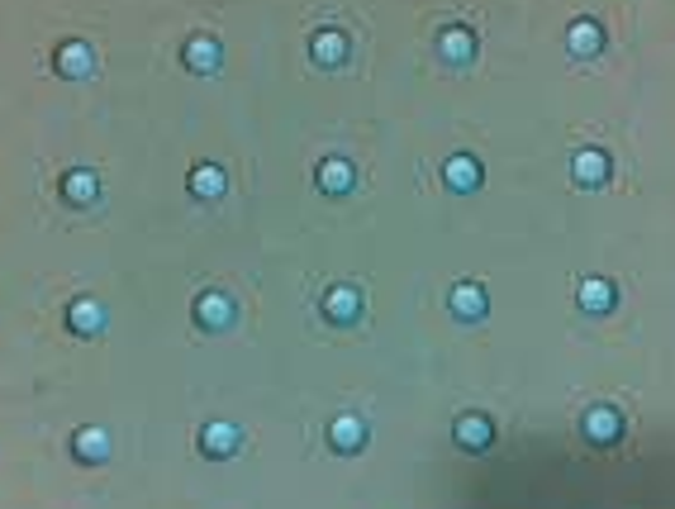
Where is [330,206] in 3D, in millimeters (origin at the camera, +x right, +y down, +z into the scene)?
(-1, -9, 280)

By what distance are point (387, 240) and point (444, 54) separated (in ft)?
0.124

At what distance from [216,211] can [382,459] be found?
57 millimetres

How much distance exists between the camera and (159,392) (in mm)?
278

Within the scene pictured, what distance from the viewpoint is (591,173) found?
282 mm

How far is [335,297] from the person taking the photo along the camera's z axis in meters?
0.281

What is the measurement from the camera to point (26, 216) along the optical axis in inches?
11.02

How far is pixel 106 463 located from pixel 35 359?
24 mm

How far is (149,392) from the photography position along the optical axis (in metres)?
0.278

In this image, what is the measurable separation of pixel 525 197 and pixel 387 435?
5.3 centimetres

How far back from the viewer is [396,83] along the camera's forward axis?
0.922 ft

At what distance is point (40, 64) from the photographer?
28.1 cm

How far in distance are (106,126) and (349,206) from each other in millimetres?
49

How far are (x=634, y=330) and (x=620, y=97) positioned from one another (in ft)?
0.147

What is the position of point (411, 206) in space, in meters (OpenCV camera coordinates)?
(0.014, -0.009, 0.280)

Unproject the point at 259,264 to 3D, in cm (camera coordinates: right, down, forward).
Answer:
(-1.5, 0.2, 27.9)

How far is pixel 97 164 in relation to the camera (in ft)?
0.919

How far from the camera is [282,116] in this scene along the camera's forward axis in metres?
0.281
